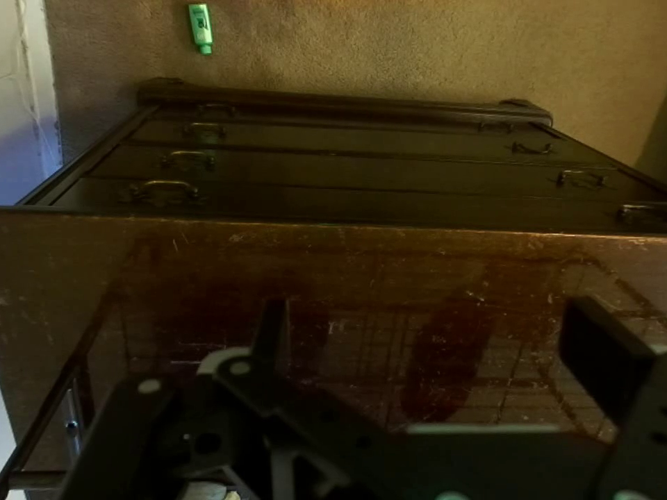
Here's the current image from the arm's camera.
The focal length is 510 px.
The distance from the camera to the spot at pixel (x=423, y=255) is 0.517 m.
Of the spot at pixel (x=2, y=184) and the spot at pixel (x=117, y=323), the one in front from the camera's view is the spot at pixel (x=117, y=323).
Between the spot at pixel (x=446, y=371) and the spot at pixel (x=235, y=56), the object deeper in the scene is the spot at pixel (x=235, y=56).
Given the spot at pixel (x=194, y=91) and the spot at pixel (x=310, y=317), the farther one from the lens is the spot at pixel (x=194, y=91).
